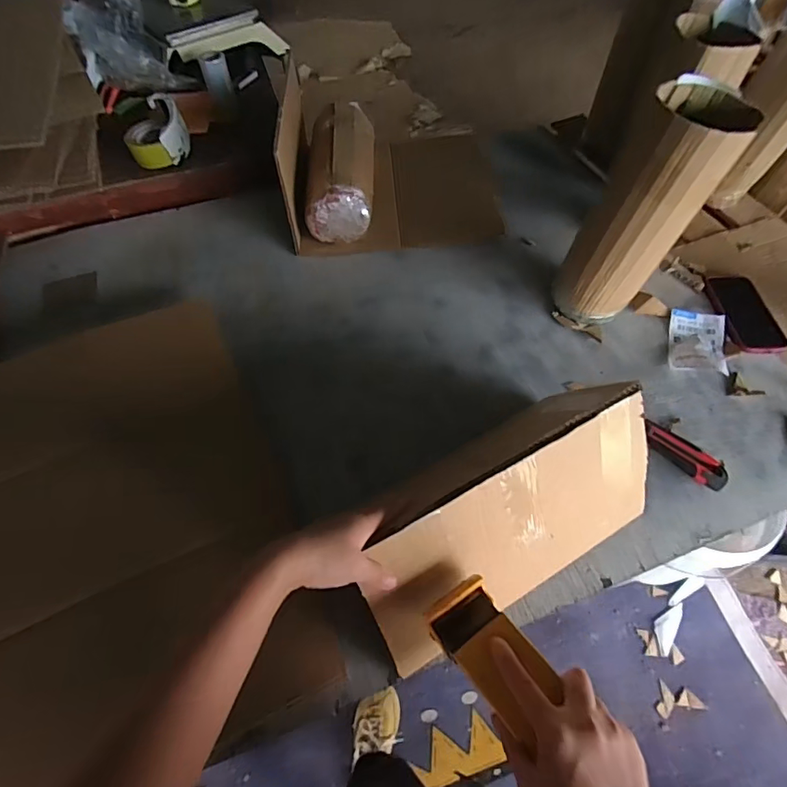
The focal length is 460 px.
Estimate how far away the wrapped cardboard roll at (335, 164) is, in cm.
89.1
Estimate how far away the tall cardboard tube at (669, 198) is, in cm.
64.4
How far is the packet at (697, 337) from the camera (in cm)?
72.5
